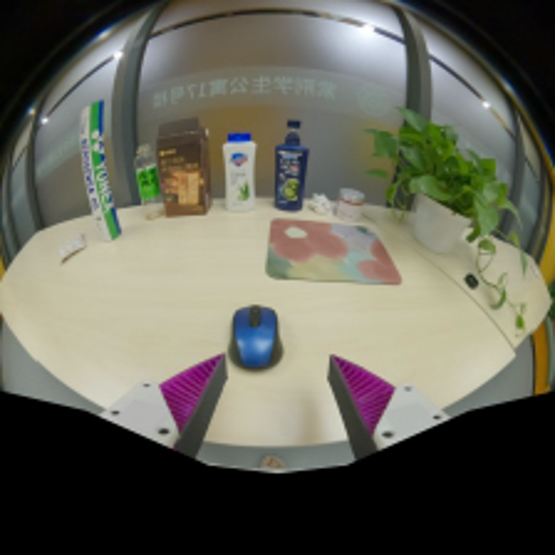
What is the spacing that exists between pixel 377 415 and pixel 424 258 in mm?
481

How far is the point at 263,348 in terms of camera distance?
0.733ft

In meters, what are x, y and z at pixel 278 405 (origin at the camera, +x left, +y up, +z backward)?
(-0.001, -0.138, -0.204)

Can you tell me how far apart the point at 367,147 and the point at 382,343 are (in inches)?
25.09

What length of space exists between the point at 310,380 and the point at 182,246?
35.0 cm

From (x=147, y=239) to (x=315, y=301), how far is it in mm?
399

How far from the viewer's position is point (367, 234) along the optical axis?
48.2cm

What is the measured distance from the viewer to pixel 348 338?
0.273m

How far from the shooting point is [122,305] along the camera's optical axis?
286mm

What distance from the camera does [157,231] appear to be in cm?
45.9

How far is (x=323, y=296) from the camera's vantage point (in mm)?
329

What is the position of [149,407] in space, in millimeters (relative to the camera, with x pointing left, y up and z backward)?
(60, -61, -74)

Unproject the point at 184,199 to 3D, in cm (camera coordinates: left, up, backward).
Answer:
(23.4, 19.4, -48.4)

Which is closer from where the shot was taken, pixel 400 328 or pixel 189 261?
pixel 400 328

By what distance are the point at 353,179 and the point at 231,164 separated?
0.443 meters

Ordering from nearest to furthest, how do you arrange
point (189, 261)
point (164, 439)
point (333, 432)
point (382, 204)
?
point (164, 439), point (333, 432), point (189, 261), point (382, 204)

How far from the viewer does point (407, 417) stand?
0.067 metres

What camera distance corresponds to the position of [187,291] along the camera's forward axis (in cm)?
32.2

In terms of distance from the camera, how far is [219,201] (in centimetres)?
58.6

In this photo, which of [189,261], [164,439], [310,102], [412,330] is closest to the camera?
[164,439]

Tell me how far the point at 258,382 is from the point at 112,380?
0.197 meters

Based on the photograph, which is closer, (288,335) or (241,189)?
(288,335)

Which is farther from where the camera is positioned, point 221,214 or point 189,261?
point 221,214
